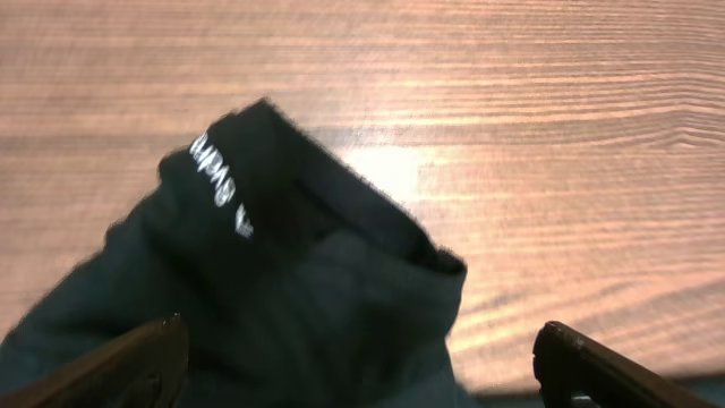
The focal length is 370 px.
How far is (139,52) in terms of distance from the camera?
0.588ft

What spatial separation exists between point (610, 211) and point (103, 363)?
246 millimetres

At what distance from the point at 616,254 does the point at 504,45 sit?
139mm

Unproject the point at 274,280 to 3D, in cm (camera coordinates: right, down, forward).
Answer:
(-4.5, 3.8, 18.5)

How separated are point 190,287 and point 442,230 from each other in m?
0.131

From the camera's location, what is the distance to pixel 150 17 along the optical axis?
0.181 m

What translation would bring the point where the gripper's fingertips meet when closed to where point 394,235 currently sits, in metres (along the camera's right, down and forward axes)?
(0.017, -0.018, 0.099)

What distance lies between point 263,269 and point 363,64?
119mm

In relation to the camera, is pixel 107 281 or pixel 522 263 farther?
pixel 522 263

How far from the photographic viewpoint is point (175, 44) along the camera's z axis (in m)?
0.182

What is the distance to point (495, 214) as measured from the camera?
206mm

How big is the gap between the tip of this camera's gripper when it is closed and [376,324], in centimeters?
9.9

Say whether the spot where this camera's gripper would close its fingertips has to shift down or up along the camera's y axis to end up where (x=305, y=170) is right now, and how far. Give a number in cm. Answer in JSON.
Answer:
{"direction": "up", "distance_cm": 5.1}

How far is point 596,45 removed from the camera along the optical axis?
0.219 metres

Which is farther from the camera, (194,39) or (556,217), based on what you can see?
(556,217)

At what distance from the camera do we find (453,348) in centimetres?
20.0

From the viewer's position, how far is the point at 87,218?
0.569 feet

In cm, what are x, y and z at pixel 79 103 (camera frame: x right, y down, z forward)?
(-13.6, -4.9, 17.4)

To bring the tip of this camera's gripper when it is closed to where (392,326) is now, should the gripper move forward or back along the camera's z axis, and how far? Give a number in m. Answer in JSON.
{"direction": "forward", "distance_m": 0.095}

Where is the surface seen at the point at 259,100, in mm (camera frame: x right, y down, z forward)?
(-53, -53, 187)

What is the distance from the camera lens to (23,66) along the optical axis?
0.171 m

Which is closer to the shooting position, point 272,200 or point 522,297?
point 272,200

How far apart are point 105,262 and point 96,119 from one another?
6.9cm

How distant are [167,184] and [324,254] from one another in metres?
0.083

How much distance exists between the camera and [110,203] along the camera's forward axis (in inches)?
6.90
